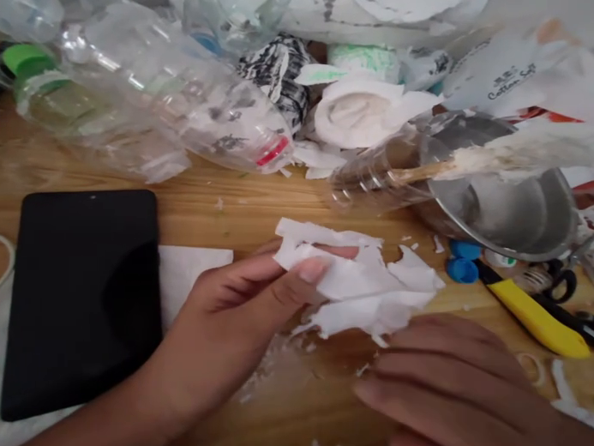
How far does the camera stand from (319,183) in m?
0.256

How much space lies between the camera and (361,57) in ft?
0.650

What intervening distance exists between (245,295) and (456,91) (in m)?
0.362

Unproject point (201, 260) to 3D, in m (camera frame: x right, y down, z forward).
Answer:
(-0.071, 0.036, 0.205)

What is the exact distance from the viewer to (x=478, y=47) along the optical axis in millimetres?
273

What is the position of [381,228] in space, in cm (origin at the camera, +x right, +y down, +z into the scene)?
(8.3, 0.6, 27.4)

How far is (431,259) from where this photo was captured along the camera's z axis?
0.942 ft

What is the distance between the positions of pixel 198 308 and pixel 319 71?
22.8 cm

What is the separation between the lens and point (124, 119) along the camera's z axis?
147mm

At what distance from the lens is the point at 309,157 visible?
0.764 ft

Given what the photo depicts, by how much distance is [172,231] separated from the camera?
208mm

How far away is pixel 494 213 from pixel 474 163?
0.659ft

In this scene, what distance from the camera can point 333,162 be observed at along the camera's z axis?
244mm

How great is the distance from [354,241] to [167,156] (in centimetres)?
14.9

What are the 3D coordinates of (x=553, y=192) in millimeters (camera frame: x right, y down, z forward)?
(273, -44, 296)

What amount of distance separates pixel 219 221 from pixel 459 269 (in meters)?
0.245

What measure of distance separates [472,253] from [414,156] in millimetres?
162

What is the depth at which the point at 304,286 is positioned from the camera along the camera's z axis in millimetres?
148
